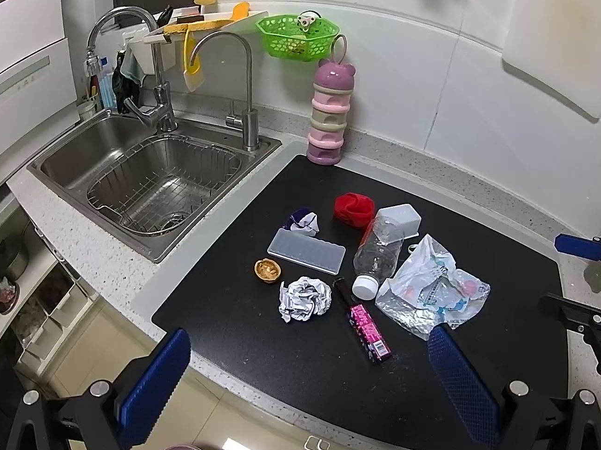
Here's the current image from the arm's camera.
the plastic bottle @ (375, 260) real width = 2 inches.
